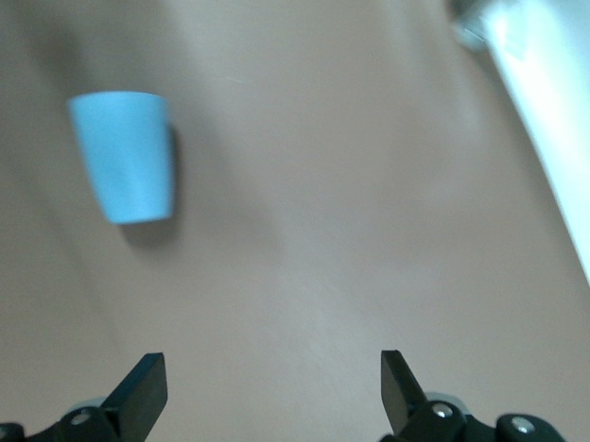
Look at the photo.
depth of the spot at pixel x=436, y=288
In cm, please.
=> 39.7cm or so.
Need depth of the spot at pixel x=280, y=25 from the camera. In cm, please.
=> Roughly 37.5cm.
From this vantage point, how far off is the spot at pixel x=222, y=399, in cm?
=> Maybe 36.8cm.
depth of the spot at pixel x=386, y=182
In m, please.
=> About 0.391m.
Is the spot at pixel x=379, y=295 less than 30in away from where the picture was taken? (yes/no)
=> yes
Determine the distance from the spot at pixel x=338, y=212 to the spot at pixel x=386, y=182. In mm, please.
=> Somewhere around 61mm.
